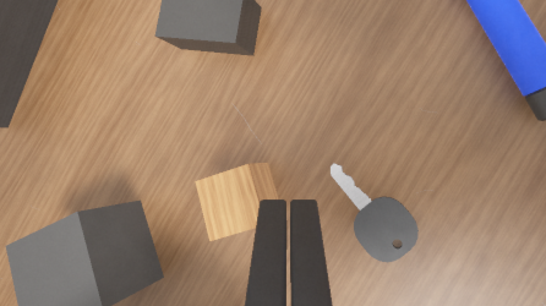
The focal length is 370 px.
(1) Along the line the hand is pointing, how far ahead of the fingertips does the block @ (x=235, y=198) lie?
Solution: approximately 2.9 cm
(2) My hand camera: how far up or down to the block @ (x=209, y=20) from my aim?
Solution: up by 6.3 cm
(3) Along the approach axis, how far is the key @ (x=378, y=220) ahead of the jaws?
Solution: approximately 3.1 cm
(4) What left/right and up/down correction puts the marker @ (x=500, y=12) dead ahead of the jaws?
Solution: right by 8.4 cm, up by 6.7 cm
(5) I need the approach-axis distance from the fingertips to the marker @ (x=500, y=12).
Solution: approximately 4.0 cm
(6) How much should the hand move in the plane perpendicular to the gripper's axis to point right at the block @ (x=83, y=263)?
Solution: left by 8.4 cm, down by 3.2 cm
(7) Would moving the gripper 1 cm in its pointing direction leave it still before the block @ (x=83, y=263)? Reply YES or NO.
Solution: YES
